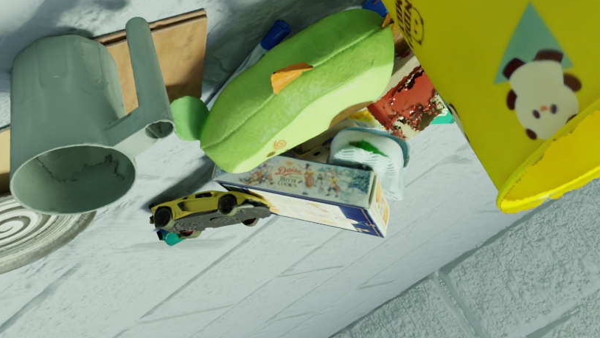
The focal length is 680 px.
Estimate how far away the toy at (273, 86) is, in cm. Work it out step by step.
Edge pixels: (184, 139), (391, 26)
Physical span: about 20.8 cm
Span in pixels = sqrt((391 - 184)^2 + (139 - 26)^2) = 236 px
Distance = focal length * physical span / span in pixels = 680 * 20.8 / 236 = 59.9 cm
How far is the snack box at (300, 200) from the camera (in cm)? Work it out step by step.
Edge pixels: (214, 169), (388, 206)
Physical span: about 21.4 cm
Span in pixels = sqrt((388 - 214)^2 + (206 - 169)^2) = 178 px
Distance = focal length * physical span / span in pixels = 680 * 21.4 / 178 = 81.8 cm
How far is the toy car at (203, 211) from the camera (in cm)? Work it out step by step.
Edge pixels: (152, 224), (265, 199)
Physical span: about 13.8 cm
Span in pixels = sqrt((265 - 152)^2 + (224 - 199)^2) = 116 px
Distance = focal length * physical span / span in pixels = 680 * 13.8 / 116 = 80.9 cm
